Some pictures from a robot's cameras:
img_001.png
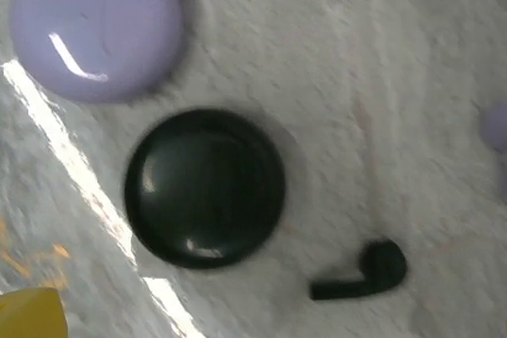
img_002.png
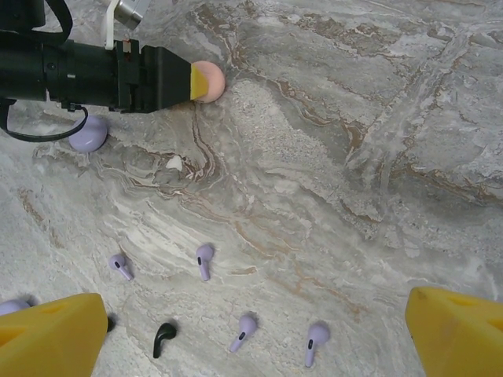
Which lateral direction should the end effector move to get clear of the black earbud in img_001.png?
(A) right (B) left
(B) left
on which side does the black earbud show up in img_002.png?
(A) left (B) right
(A) left
